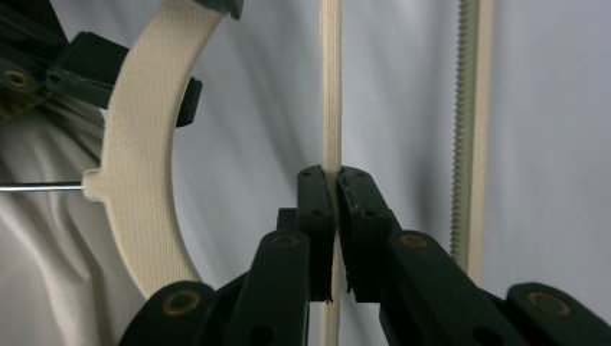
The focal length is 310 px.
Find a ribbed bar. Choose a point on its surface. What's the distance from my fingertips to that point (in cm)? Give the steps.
Where the fingertips would meet: pixel (329, 191), depth ≈ 11.2 cm
Ribbed bar: pixel (470, 108), depth ≈ 12.6 cm
Ahead = object depth - fingertip depth = 12.6 - 11.2 = 1.4 cm
Right of the fingertips ≈ 5.8 cm
Down from the fingertips ≈ -3.2 cm
Straight-line distance = √(ahead² + right² + down²) = √(1.4² + 5.8² + (-3.2)²) = 6.8 cm
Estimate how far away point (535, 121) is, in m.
0.132
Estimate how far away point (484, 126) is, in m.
0.130
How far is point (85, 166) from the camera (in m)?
0.236
